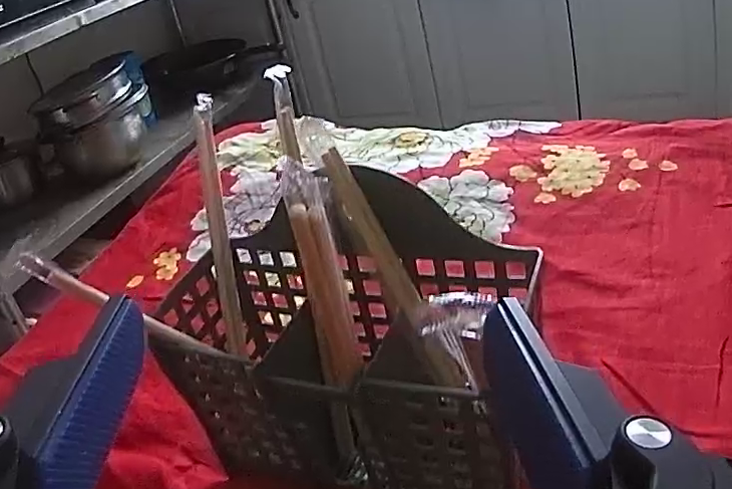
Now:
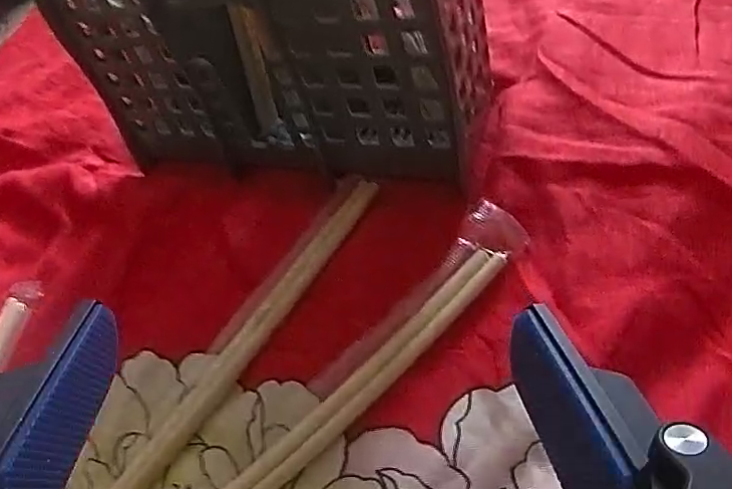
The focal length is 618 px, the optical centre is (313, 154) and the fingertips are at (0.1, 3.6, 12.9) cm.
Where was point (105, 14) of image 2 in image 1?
[217, 374]
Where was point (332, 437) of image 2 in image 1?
out of view
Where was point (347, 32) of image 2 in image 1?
[433, 435]
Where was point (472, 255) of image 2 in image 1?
out of view
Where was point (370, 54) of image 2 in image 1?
[450, 450]
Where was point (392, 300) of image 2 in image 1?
out of view
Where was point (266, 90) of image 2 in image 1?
[350, 446]
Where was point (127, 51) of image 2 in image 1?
[233, 401]
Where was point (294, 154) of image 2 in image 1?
out of view
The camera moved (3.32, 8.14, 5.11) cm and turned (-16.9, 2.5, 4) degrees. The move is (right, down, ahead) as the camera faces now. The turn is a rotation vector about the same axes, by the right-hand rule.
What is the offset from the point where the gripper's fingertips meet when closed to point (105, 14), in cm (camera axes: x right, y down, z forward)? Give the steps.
Same point in image 1: (217, 374)
Lens distortion: too large to triangulate
Estimated depth ≈ 24.3 cm
Right of the camera ≈ -8.7 cm
Down from the camera ≈ -5.8 cm
Offset = (right, down, depth) − fingertips = (-8.7, -5.8, 24.3) − (0.1, 3.6, 12.9) = (-8.8, -9.4, 11.4) cm
Would the fingertips close on that exact spot? no
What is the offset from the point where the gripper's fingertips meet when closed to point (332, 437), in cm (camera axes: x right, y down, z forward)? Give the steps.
Same point in image 1: out of view, so can't triangulate
Estimated depth ≈ 17.4 cm
Right of the camera ≈ 0.6 cm
Down from the camera ≈ 8.6 cm
Offset = (right, down, depth) − fingertips = (0.6, 8.6, 17.4) − (0.1, 3.6, 12.9) = (0.5, 5.0, 4.5) cm
Would the fingertips close on that exact spot? no
